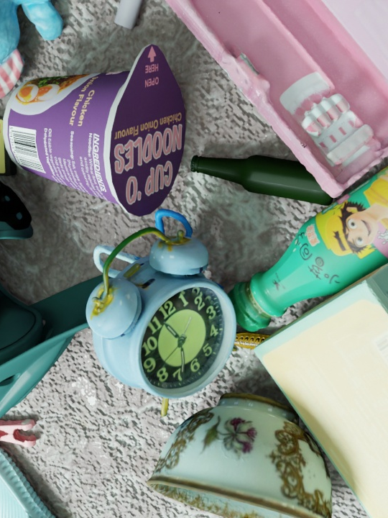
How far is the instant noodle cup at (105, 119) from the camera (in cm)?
55.9
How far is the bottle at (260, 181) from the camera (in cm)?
55.6
